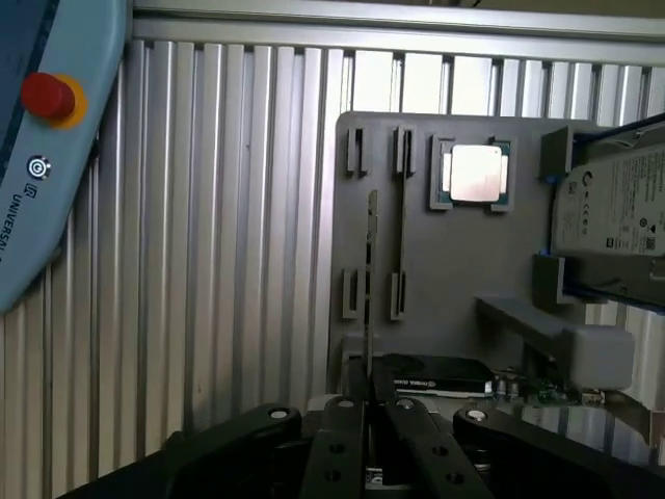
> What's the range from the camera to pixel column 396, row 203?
Approx. 32.4 cm.
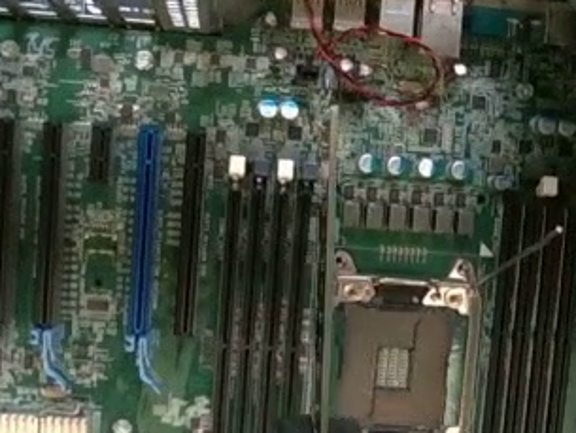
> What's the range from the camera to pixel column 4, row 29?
Approx. 32.0 cm.
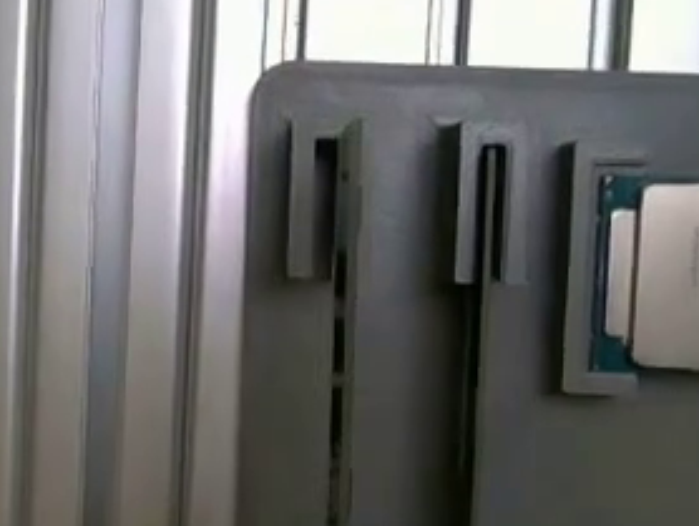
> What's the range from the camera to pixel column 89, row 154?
Approx. 23.7 cm.
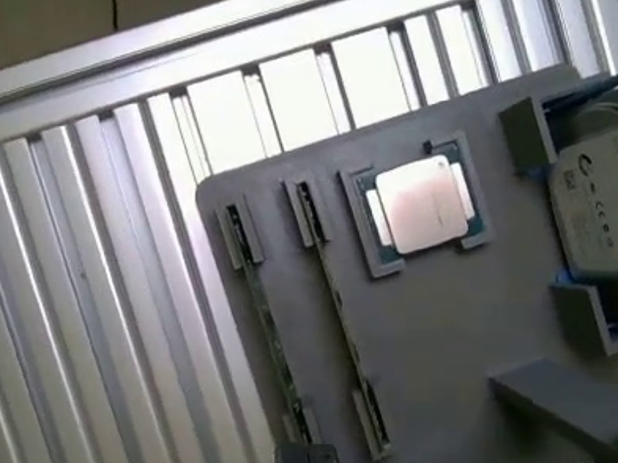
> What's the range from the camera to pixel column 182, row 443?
Approx. 31.8 cm.
